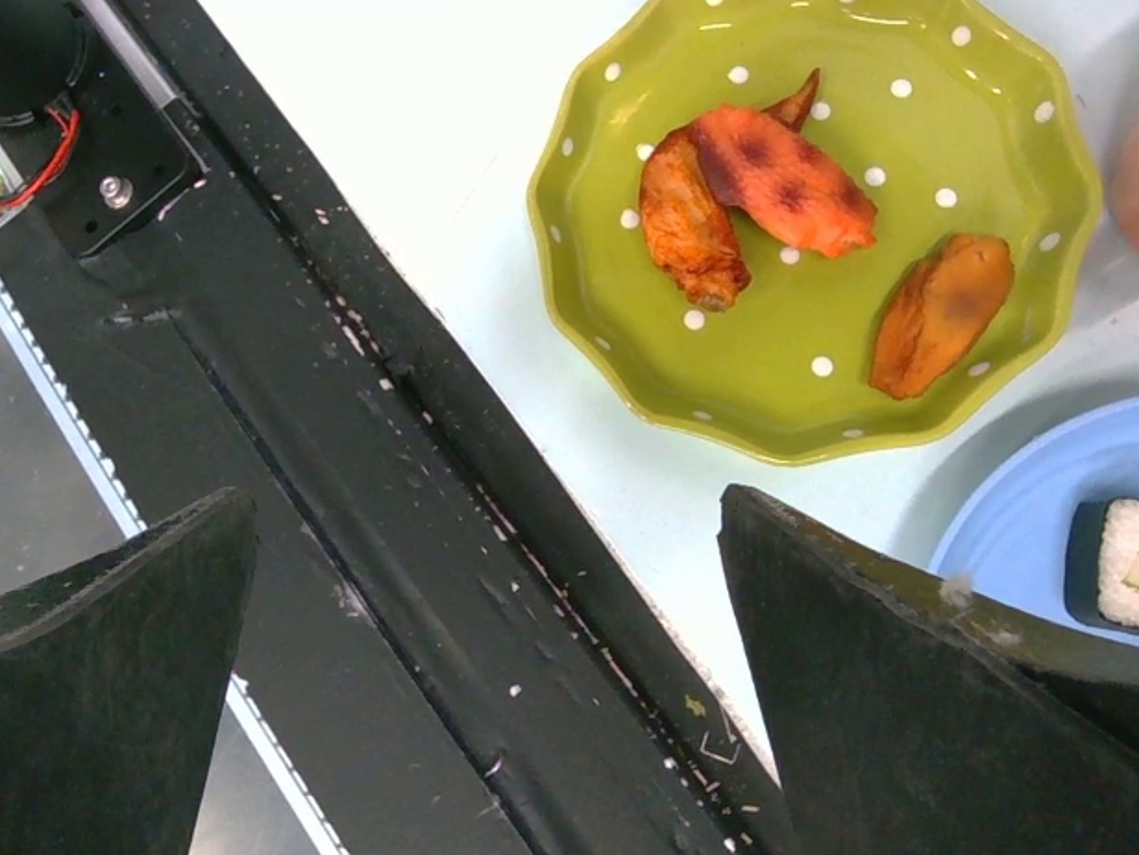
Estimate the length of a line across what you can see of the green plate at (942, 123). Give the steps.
Real size ≈ 19.2 cm
Edge pixels: (542, 262), (1090, 155)
Apparent size = √((1090 - 542)² + (262 - 155)²) = 558 px
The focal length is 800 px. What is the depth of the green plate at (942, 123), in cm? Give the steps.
Distance from the camera = focal length × real size / apparent size = 800 × 19.2 / 558 = 27.5 cm
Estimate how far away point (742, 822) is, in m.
0.28
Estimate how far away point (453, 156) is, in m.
0.34
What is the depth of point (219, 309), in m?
0.34
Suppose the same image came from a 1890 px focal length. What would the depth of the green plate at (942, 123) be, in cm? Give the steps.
Distance from the camera = focal length × real size / apparent size = 1890 × 19.2 / 558 = 65.0 cm
